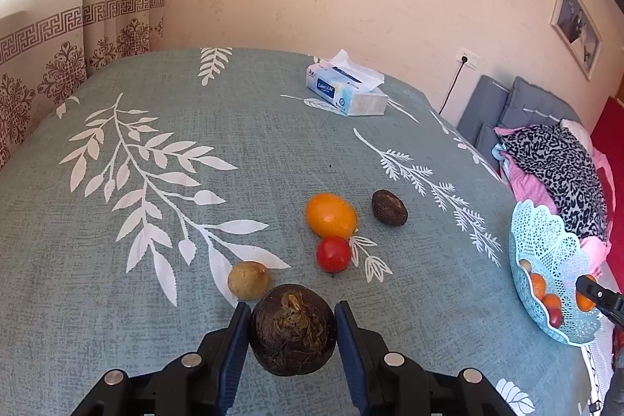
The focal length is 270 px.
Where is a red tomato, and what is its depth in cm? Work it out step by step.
Pixel: (332, 253)
Edge pixels: (333, 237), (333, 273)
Size in the image = 273 - 237 = 36 px
Physical size ≈ 2.7 cm
Distance from the camera = focal length * physical size / size in the image = 270 * 2.7 / 36 = 20.2 cm
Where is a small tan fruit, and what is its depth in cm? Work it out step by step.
Pixel: (247, 280)
Edge pixels: (227, 280), (270, 280)
Size in the image = 270 - 227 = 43 px
Physical size ≈ 2.9 cm
Distance from the camera = focal length * physical size / size in the image = 270 * 2.9 / 43 = 18.2 cm
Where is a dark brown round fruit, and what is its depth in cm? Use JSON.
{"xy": [292, 329], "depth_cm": 10.7}
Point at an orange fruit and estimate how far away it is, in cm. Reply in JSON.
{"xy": [330, 214], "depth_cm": 21.1}
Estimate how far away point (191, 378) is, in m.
0.066
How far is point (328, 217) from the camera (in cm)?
21.1
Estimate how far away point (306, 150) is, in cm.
30.7
